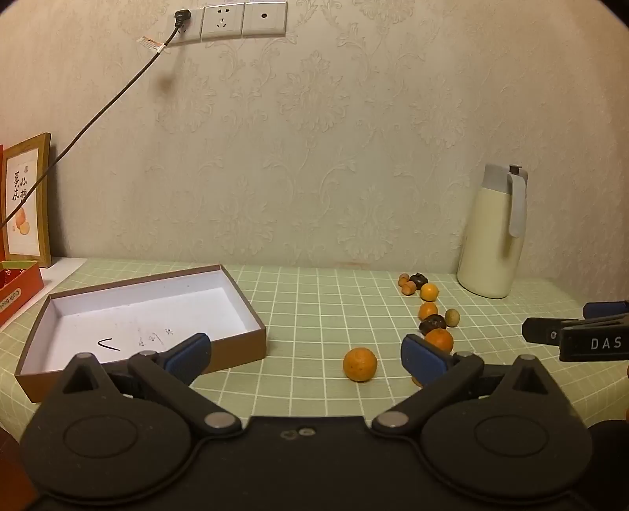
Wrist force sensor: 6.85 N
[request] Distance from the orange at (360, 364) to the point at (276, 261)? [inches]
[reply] 14.4
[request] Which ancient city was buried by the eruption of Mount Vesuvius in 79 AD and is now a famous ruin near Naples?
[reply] It was Pompeii, which was buried under volcanic ash and pumice.
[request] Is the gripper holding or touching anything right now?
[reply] Nothing that can be seen
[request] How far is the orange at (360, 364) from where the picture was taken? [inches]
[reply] 12.2
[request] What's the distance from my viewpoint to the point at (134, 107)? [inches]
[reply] 19.2
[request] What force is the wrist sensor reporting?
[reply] The wrist sensor is reporting 6.85 N.
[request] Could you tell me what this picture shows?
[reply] A dark robotic gripper is in front of a table with a green checked cover, on which there are an open shallow box, scattered oranges and other small round items, and a cream jug against a patterned wall.
